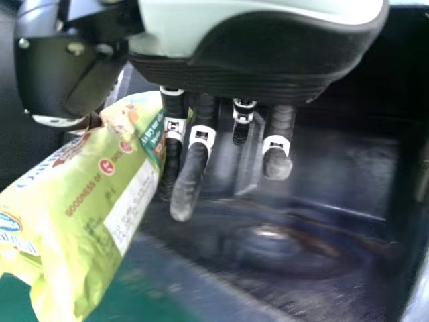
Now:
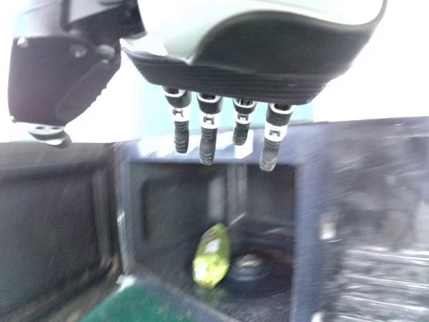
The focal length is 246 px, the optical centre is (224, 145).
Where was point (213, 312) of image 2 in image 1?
[227, 290]
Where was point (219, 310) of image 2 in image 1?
[238, 288]
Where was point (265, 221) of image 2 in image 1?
[282, 196]
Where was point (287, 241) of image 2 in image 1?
[311, 223]
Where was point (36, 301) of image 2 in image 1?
out of view
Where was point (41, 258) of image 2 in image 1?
out of view
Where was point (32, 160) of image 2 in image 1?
out of view
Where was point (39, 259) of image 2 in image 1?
out of view
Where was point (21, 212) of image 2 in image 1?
out of view
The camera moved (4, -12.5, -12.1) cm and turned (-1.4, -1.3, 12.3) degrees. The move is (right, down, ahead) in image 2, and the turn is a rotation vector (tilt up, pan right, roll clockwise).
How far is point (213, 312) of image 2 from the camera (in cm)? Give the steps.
Match in image 1: (227, 290)
Lens distortion: too large to triangulate
Depth by eye ≈ 27.7 cm
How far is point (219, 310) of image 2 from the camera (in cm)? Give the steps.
Match in image 1: (238, 288)
Lens distortion: too large to triangulate
Depth by eye ≈ 27.6 cm
